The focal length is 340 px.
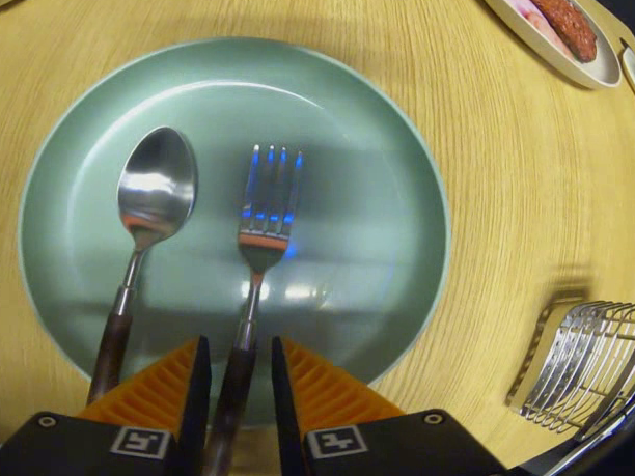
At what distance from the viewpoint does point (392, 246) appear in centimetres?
17.3

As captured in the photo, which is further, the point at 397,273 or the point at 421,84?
the point at 421,84

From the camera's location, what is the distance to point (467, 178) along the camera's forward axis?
0.194 m

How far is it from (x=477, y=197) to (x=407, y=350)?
0.111 meters

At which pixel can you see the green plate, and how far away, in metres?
(233, 131), 0.165 metres

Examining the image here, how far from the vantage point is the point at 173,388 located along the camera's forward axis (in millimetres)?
98

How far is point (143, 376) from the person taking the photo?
10.2cm

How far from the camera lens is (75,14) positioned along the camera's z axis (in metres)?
0.156

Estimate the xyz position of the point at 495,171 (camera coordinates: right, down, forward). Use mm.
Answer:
(119, -45, 197)

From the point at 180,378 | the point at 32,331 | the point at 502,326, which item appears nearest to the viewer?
the point at 180,378

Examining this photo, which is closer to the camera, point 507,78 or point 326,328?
point 326,328

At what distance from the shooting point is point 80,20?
0.157m

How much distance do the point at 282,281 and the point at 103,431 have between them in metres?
0.119

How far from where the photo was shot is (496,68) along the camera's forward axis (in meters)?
0.204

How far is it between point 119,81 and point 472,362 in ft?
0.920

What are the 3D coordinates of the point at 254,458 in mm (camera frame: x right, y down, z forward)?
(-28, 161, 169)

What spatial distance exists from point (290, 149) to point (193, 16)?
13.6cm

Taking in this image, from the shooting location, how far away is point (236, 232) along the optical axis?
0.545 ft
